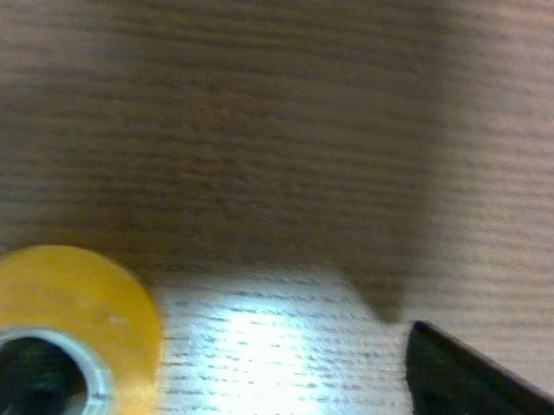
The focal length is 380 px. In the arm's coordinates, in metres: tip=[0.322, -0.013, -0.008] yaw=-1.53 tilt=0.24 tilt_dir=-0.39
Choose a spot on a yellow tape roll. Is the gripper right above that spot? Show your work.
Yellow tape roll: at (55, 288)
Spot straight below the gripper: (232, 328)
Error right in the image ≈ -0.037 m
Error up in the image ≈ 0.021 m
Image right, in the arm's axes = (cos(yaw), sin(yaw)) = (cos(-1.53), sin(-1.53)) = (0.041, -0.999)
Image up, in the arm's axes = (-sin(yaw), cos(yaw)) = (0.999, 0.041)
Move = error right · image right + error up · image up = -0.037 · (0.041, -0.999) + 0.021 · (0.999, 0.041) = (0.019, 0.038) m
Target = tip + move = (0.322, -0.013) + (0.019, 0.038) = (0.341, 0.025) m
Length of the move = √(0.019² + 0.038²) = 0.042 m
Lined up (within 0.02 m)? 0.042 ≥ 0.02, so no
